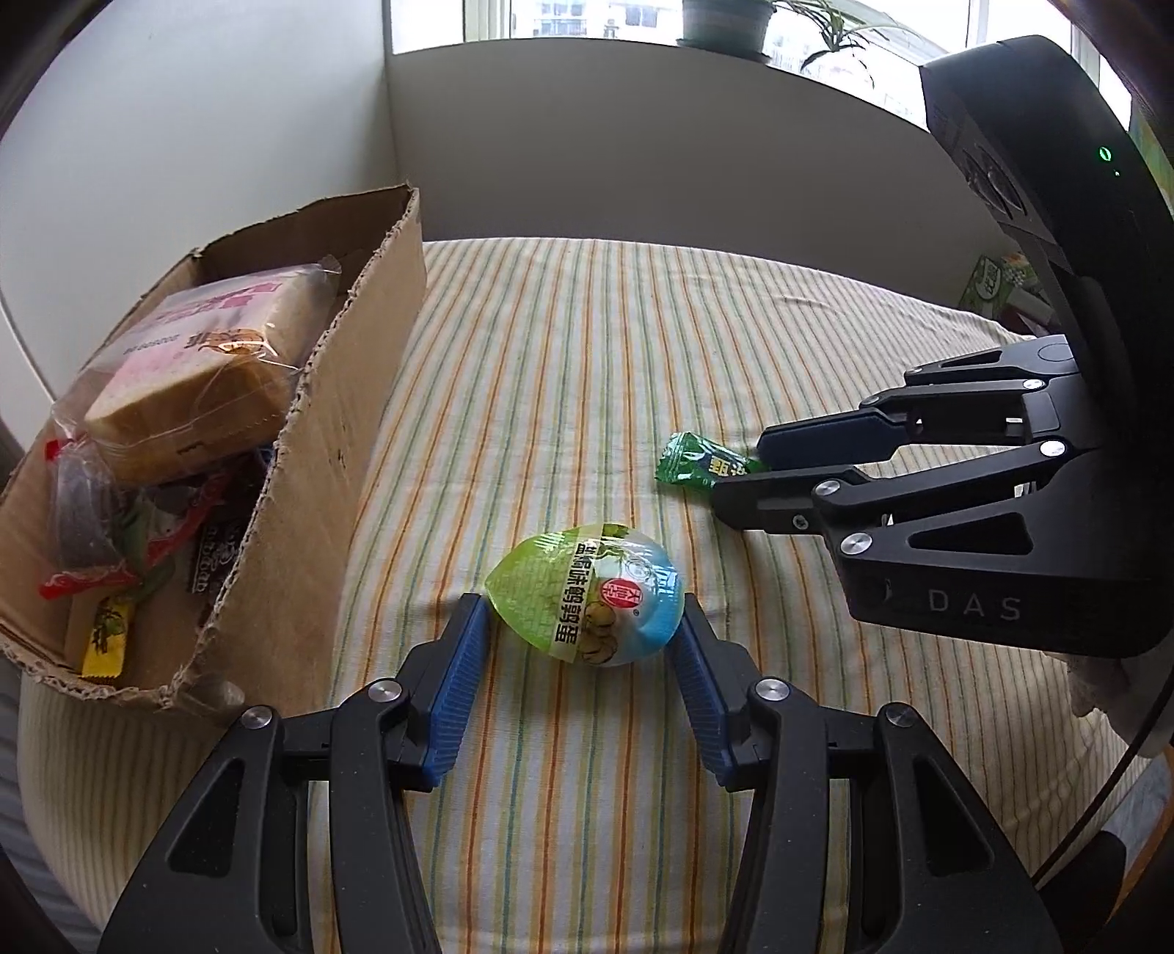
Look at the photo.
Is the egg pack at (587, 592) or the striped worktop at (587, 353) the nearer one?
egg pack

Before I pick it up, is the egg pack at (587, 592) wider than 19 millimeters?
yes

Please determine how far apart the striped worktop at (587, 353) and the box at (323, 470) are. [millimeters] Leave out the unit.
130

